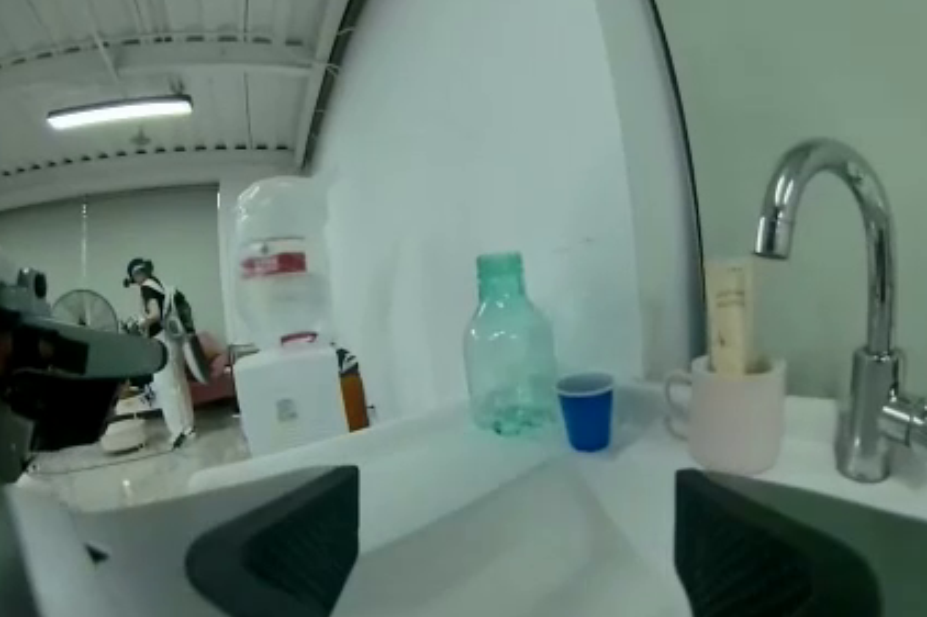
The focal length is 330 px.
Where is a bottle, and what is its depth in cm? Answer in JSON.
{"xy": [510, 365], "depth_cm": 42.4}
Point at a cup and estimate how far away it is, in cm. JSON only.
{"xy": [730, 422], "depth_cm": 24.9}
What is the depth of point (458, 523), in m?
0.249
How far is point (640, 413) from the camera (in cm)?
39.2
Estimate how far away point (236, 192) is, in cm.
303.1
